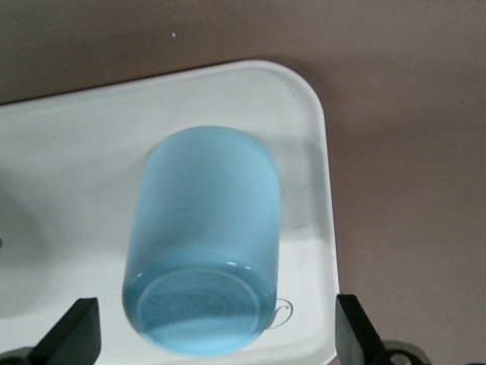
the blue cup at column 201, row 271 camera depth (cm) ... 13.4
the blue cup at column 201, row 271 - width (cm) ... 5.9
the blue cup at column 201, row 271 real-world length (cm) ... 10.4
